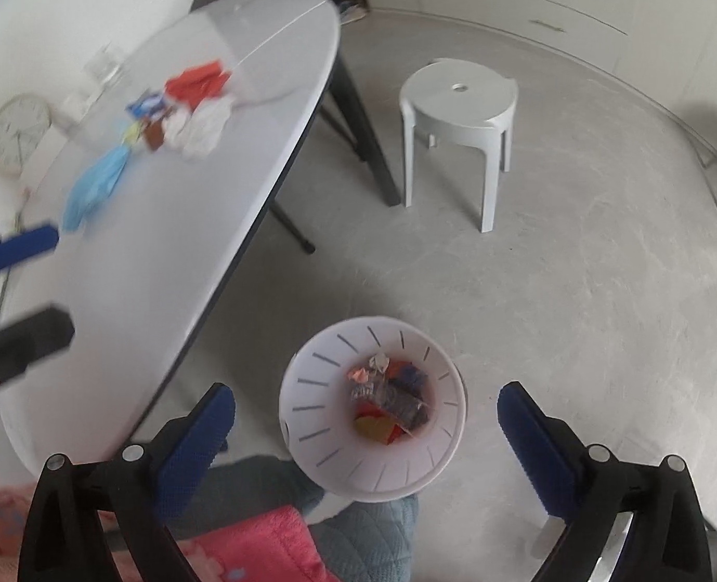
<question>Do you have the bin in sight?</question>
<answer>yes</answer>
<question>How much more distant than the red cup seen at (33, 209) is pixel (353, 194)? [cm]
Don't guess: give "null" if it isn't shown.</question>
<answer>null</answer>
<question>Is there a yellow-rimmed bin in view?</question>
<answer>no</answer>
